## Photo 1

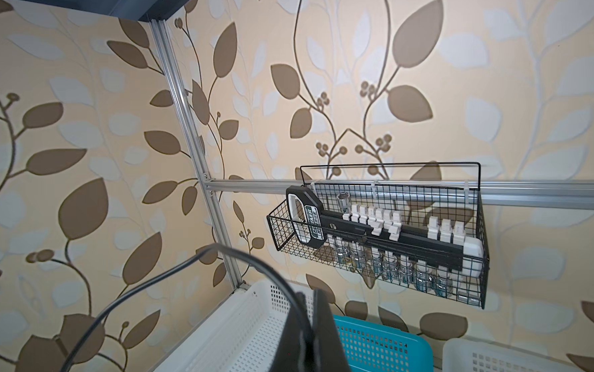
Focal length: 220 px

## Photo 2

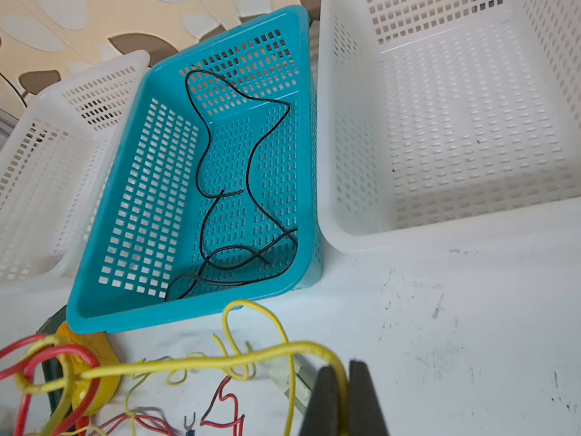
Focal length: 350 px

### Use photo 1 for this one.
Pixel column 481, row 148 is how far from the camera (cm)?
Approx. 36.3 centimeters

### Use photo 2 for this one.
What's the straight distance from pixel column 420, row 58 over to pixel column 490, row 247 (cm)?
Approx. 25.5 centimeters

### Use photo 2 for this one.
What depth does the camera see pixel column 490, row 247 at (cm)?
Approx. 30.8 centimeters

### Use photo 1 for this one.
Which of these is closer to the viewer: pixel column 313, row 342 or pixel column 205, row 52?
Pixel column 313, row 342

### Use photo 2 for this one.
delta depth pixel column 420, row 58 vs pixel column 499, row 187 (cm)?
Approx. 11.1 centimeters

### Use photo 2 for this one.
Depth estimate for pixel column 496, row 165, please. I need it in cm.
Approx. 32.8 centimeters

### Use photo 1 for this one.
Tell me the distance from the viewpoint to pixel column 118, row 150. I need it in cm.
Approx. 67.7 centimeters

